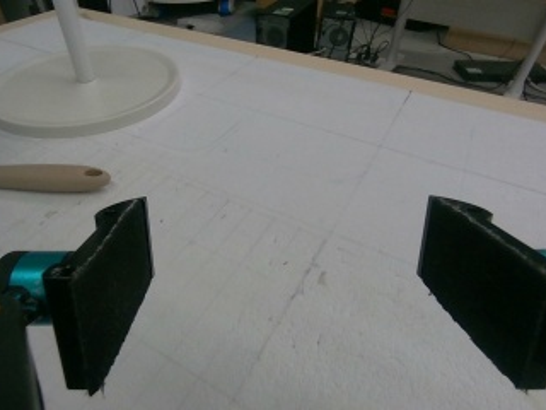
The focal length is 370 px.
> Can you tell how far the spot at [335, 216] is from the camera? Tell me briefly.
That's 0.275 m.
> Find the depth of the handle at [23, 176]. Tell me briefly.
Approximately 0.272 m.
> Estimate depth: the spot at [343, 200]. Tell me briefly.
About 0.287 m from the camera.
> Depth estimate for the spot at [531, 123], please. Tell me briefly.
0.388 m or so.
> What is the depth value of the spot at [516, 301]? Tell me briefly.
The spot at [516, 301] sits about 0.073 m away.
